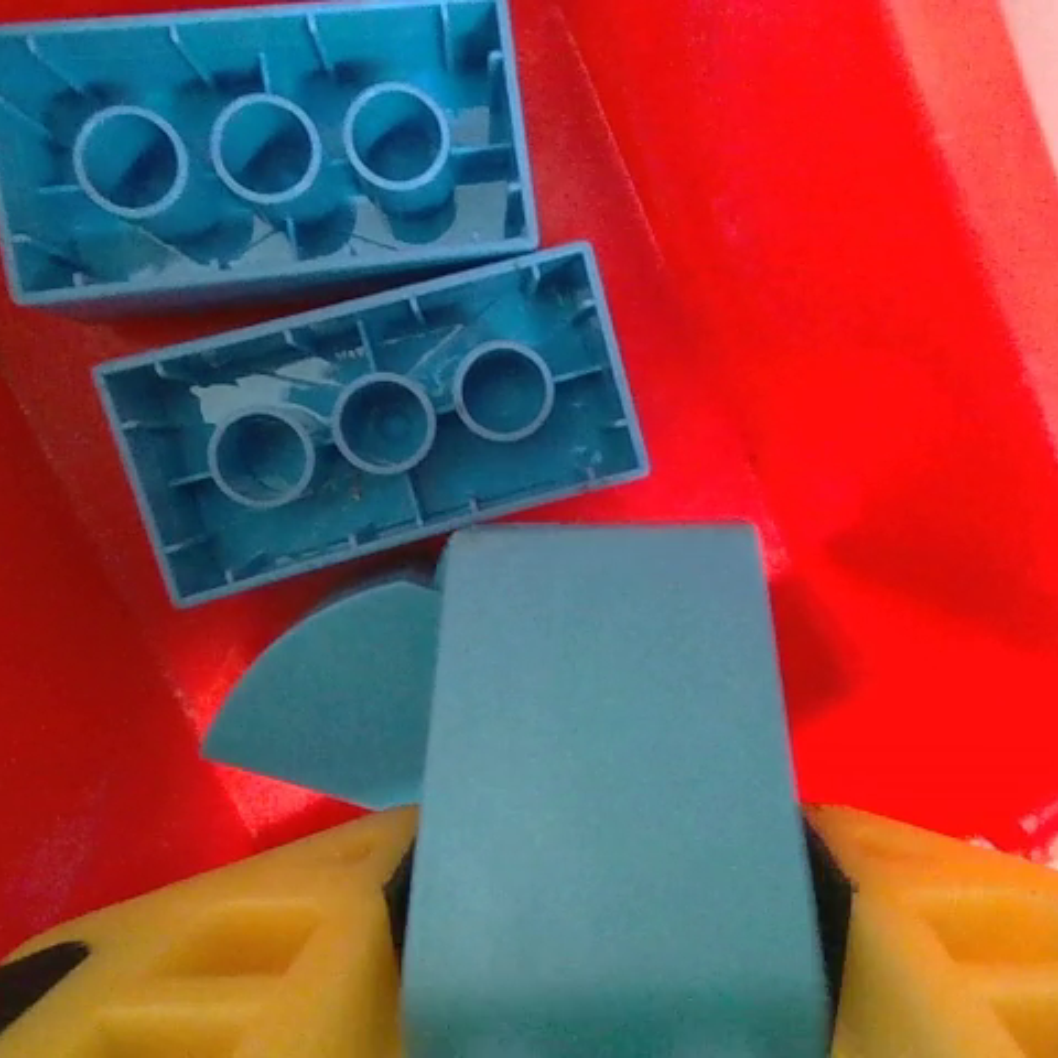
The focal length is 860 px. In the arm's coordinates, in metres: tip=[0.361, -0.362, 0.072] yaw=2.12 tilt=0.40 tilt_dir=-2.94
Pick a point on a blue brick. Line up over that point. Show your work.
Blue brick: at (596, 706)
Going straight down, the gripper lands at: (619, 844)
Error right in the picture ≈ -0.004 m
Error up in the picture ≈ 0.020 m
Picture right, in the arm's axes = (cos(yaw), sin(yaw)) = (cos(2.12), sin(2.12)) = (-0.522, 0.853)
Picture up, in the arm's axes = (-sin(yaw), cos(yaw)) = (-0.853, -0.522)
Move = error right * picture right + error up * picture up = -0.004 * (-0.522, 0.853) + 0.020 * (-0.853, -0.522) = (-0.015, -0.014) m
Target = tip + move = (0.361, -0.362) + (-0.015, -0.014) = (0.346, -0.376) m
Distance to move = sqrt((-0.015)^2 + (-0.014)^2) = 0.021 m
Lined up to begin with (within 0.02 m)? 0.021 >= 0.02, so no
